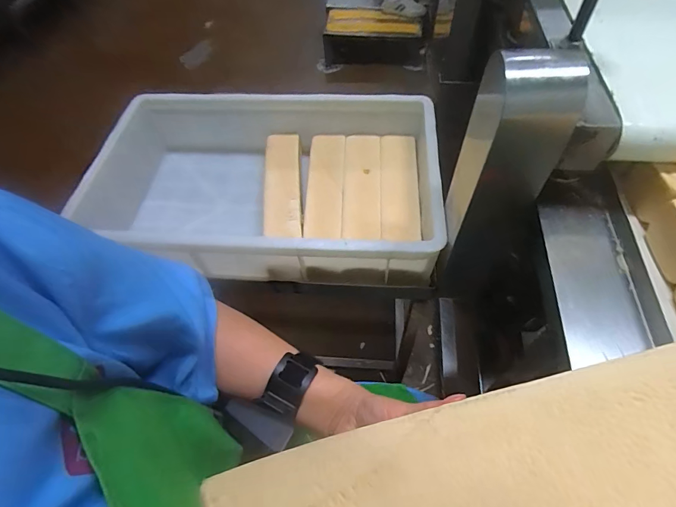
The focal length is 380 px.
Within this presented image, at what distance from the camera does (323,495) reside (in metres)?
0.250

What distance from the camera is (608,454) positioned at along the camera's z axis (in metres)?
0.199

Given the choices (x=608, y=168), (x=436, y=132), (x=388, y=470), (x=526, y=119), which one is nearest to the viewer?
(x=388, y=470)

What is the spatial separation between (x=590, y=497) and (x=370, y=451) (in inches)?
4.75

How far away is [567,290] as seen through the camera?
1.256 ft

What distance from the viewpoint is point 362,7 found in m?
2.337

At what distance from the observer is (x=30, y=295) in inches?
7.92

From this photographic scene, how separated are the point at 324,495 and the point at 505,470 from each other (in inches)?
4.57

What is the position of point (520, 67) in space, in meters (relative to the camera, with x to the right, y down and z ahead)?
(0.182, -0.186, 0.379)

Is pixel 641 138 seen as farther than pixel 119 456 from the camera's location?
Yes

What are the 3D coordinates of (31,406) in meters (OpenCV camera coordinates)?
(-0.147, 0.073, 0.182)

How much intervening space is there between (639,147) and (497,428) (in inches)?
14.21

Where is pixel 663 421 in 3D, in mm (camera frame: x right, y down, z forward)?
(169, 87, 196)

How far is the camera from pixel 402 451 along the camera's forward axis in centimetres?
23.9

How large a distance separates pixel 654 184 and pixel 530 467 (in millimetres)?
382

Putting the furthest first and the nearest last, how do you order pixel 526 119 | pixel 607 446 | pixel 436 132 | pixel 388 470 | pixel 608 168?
pixel 436 132 > pixel 608 168 > pixel 526 119 > pixel 388 470 > pixel 607 446

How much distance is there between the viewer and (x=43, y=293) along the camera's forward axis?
0.207 meters

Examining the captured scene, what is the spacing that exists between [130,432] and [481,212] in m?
0.434

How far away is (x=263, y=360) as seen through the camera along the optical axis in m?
0.378

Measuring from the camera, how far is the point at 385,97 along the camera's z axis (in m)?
0.809

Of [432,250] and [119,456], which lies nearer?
[119,456]

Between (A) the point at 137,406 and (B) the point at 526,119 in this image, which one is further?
(B) the point at 526,119

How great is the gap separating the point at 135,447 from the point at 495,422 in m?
0.213
